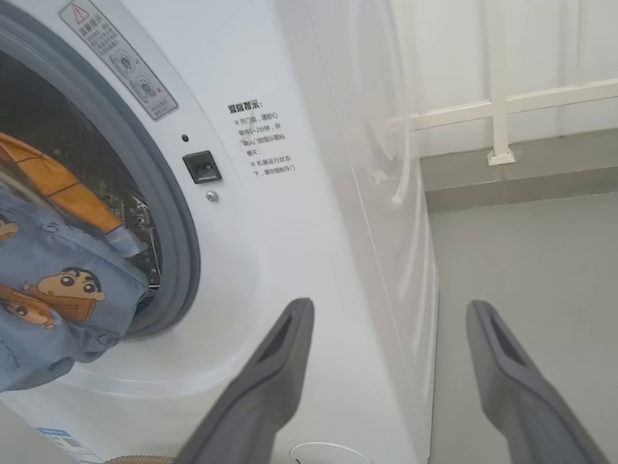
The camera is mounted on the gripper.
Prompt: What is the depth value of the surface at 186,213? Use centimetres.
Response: It's about 31.6 cm away.

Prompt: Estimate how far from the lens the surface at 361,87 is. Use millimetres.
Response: I'd estimate 315 mm.

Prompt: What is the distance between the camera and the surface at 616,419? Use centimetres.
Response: 41.4 cm from the camera.

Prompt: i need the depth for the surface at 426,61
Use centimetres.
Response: 86.3 cm.

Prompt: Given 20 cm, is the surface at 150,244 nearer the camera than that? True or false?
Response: false

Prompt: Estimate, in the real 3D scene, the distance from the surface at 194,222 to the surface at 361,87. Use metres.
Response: Around 0.172 m.

